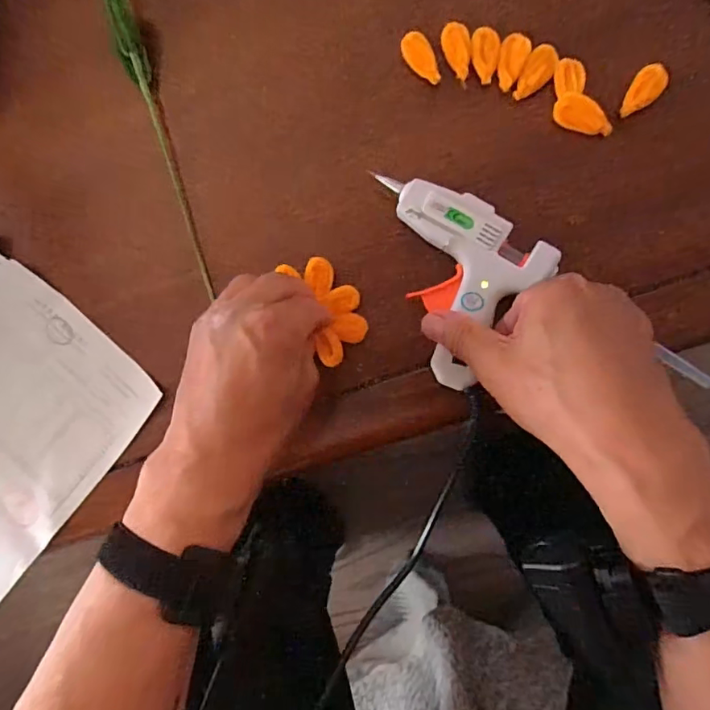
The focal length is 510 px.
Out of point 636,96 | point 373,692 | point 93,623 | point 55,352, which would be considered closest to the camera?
point 93,623

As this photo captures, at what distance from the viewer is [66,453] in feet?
1.28

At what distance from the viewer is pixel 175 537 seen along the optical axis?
0.25 meters

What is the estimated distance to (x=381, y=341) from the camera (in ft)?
1.20

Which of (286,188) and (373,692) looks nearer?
(286,188)

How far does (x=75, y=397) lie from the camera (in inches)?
15.40

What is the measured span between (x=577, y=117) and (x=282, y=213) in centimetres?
21.0

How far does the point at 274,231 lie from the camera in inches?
14.48

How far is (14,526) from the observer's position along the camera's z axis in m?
0.40

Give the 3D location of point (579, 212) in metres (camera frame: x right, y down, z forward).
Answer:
(0.154, -0.098, 0.353)

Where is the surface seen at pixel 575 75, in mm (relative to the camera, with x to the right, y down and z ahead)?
(149, -190, 349)

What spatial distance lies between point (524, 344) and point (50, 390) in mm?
348

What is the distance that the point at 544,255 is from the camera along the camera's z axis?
33.4 cm

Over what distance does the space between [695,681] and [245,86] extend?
0.45m

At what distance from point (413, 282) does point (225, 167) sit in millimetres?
163

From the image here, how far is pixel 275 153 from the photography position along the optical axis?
1.233ft

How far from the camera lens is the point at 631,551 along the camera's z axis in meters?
0.24

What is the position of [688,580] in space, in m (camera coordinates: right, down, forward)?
(0.144, 0.098, 0.222)

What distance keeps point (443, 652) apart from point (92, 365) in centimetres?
43.6

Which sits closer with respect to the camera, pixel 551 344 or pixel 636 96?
pixel 551 344

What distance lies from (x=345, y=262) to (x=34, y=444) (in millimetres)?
277

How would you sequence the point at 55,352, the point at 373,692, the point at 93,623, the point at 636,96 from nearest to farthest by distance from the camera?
the point at 93,623, the point at 636,96, the point at 55,352, the point at 373,692

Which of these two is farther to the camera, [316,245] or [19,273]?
[19,273]
